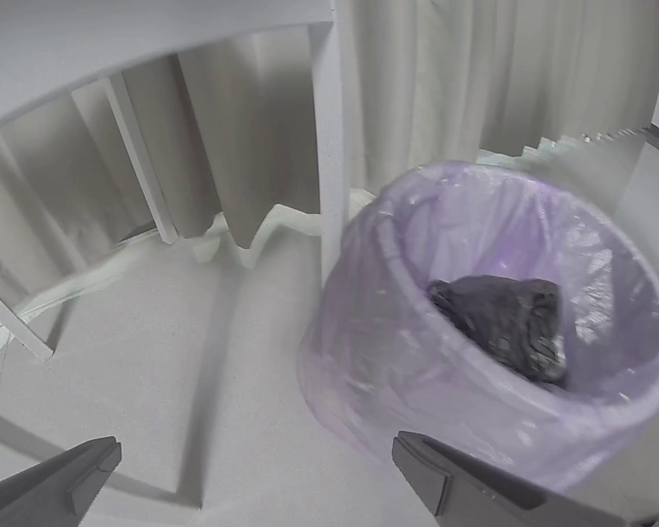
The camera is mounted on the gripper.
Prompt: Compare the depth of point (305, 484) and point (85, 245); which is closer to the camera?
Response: Point (305, 484).

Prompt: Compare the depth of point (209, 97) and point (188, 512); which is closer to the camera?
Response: Point (188, 512).

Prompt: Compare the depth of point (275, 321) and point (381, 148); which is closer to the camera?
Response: Point (275, 321).

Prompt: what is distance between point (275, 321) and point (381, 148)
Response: 0.378 metres.

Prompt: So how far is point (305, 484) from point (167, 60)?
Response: 0.579 metres.

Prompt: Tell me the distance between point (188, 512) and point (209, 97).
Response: 0.511 metres.

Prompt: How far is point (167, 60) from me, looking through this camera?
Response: 0.348 metres.

